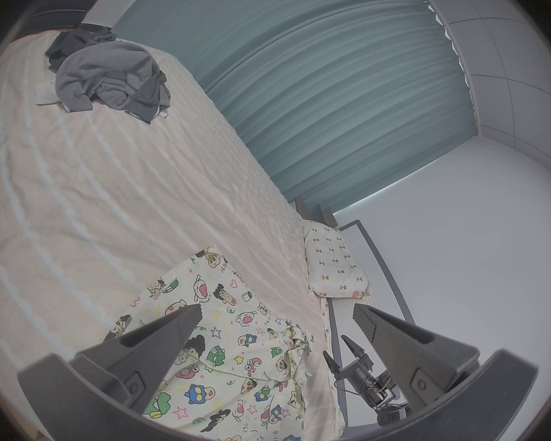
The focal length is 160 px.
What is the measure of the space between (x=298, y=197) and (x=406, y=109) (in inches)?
54.65

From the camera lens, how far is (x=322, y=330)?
0.73m

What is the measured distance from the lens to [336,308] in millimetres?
908

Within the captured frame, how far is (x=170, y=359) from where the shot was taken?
0.06 metres

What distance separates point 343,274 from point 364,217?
2.442 ft

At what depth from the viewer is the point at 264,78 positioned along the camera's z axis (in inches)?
40.97

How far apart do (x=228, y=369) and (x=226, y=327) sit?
0.09 m

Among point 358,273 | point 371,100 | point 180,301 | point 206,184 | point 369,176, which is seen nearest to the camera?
point 180,301

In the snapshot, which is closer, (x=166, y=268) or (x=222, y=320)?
(x=166, y=268)

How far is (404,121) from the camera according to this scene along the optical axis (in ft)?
3.67

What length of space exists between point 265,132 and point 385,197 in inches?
50.49

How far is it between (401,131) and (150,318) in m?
1.97

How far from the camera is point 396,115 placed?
3.613 feet

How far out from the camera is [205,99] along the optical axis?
0.84m

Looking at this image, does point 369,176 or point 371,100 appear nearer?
point 371,100

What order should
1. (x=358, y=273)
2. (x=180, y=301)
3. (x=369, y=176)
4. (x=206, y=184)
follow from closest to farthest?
(x=180, y=301) → (x=206, y=184) → (x=358, y=273) → (x=369, y=176)

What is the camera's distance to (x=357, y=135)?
49.64 inches

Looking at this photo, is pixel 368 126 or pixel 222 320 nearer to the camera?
pixel 222 320

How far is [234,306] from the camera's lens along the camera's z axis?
35.2 cm

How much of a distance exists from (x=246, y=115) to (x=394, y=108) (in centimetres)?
131.4

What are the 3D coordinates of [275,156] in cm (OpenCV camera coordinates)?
(-0.5, -57.8, 141.8)

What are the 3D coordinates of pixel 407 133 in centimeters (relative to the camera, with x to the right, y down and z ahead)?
(126.9, -84.6, 117.7)

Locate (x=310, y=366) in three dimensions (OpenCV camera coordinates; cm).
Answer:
(13.1, 53.5, 45.9)
